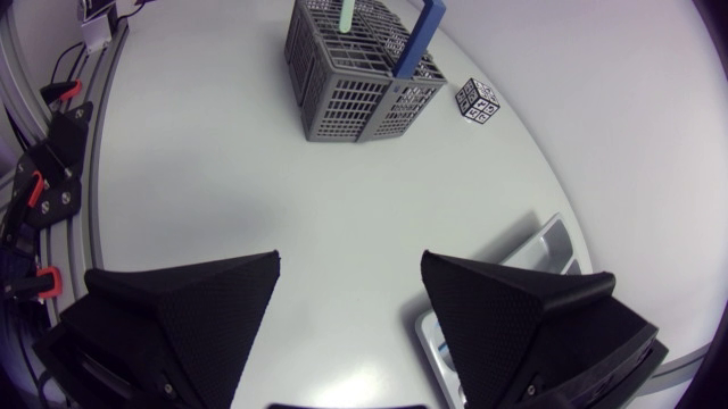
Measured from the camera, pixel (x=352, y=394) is 19.6 cm away.
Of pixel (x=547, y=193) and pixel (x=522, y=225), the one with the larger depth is pixel (x=547, y=193).
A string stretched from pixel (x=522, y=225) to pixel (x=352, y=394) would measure 38.6 cm.
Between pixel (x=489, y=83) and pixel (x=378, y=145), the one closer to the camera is pixel (x=378, y=145).
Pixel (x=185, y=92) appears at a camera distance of 28.5 cm.
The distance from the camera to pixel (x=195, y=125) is 27.0 cm.
